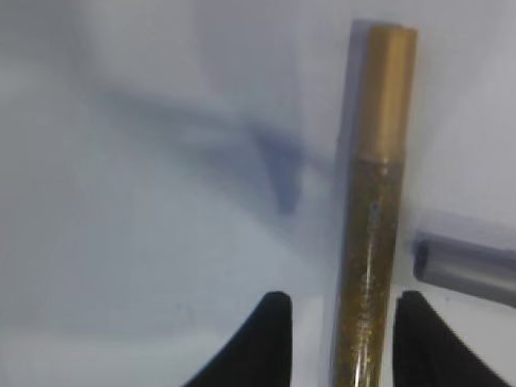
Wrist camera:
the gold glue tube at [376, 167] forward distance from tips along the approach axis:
26 mm.
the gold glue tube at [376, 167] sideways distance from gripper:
Right 9 mm.
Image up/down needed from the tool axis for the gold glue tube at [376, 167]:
Up.
